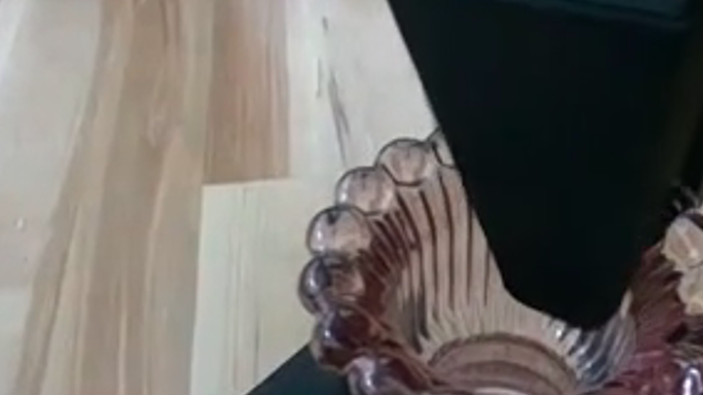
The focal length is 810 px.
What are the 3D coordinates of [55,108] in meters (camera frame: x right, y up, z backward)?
(-0.122, 0.037, -0.347)

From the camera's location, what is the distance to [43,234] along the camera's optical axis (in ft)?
0.976

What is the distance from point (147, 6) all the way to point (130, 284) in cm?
17.0

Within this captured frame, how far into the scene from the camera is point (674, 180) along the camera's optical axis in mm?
73

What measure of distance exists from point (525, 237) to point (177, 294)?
0.701 feet

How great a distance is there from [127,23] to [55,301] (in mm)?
161

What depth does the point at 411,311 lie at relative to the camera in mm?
93

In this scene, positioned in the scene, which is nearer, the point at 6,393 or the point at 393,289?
the point at 393,289

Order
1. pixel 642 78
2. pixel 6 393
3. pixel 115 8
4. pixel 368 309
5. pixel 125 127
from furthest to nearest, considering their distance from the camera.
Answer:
1. pixel 115 8
2. pixel 125 127
3. pixel 6 393
4. pixel 368 309
5. pixel 642 78

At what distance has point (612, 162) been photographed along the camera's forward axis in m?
0.063

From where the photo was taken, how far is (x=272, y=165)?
31.3 centimetres

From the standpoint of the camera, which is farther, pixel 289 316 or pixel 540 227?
pixel 289 316

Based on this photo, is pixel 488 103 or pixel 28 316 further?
pixel 28 316

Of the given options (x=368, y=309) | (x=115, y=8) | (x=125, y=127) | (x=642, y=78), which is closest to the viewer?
(x=642, y=78)

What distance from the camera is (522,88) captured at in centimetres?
6.4

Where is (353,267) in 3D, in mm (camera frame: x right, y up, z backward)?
(0, -7, -83)

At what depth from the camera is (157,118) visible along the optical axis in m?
0.337

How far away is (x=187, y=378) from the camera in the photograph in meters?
0.251

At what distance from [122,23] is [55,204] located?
116mm

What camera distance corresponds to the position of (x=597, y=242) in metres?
0.070

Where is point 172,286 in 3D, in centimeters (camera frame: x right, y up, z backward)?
(-5.9, -3.0, -27.6)

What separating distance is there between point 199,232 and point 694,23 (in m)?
0.253

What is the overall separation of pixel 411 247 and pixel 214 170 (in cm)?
23.1
